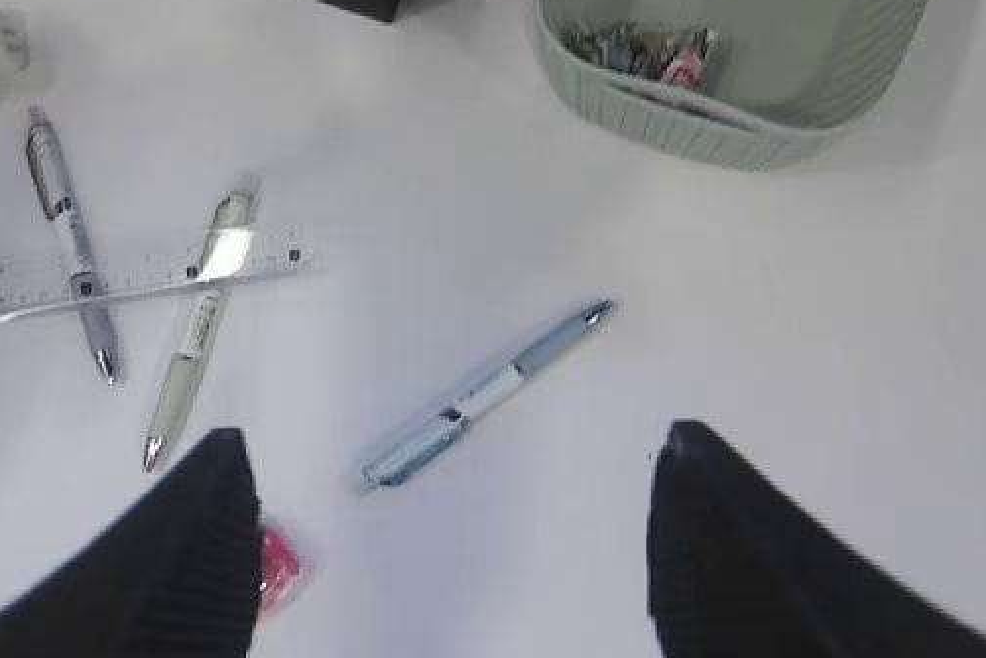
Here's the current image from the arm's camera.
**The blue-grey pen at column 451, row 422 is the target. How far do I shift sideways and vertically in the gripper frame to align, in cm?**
0.5 to the right; 17.8 down

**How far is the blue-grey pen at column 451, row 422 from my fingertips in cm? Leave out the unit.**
31.8

